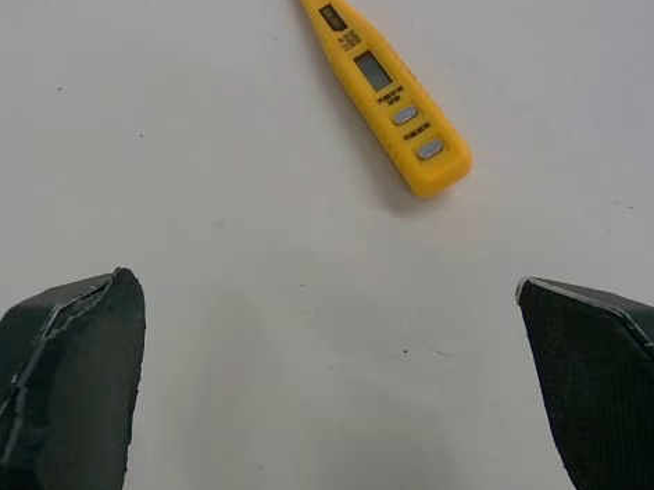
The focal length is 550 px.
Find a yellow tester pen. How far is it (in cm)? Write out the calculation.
Pixel: (421, 142)
Opposite edges: (355, 105), (408, 69)
Span in the image = sqrt((408 - 355)^2 + (105 - 69)^2) = 64 px
Physical span ≈ 2.0 cm
Depth = focal length * physical span / span in the image = 550 * 2.0 / 64 = 17.2 cm
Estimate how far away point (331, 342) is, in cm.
14.0
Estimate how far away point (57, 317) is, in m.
0.068
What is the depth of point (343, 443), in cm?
12.5
